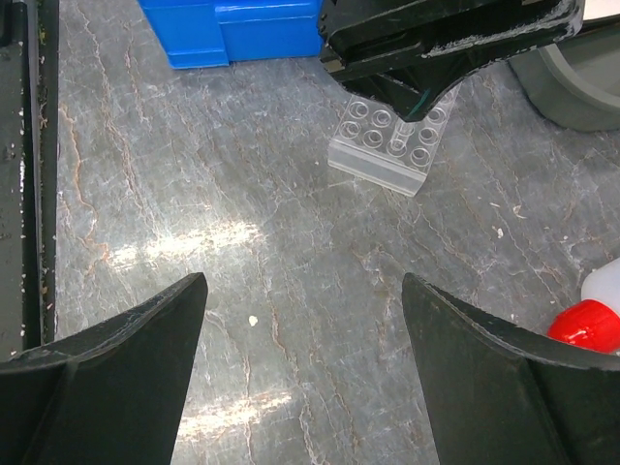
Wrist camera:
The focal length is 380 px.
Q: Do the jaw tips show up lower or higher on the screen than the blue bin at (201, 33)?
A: Lower.
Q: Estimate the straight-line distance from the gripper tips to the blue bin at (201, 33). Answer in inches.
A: 9.8 inches.
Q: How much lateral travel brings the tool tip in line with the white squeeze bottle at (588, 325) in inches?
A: 7.1 inches to the right.
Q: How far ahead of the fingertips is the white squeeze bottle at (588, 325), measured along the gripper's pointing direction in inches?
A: 1.1 inches.
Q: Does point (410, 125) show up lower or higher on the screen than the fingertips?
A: Higher.
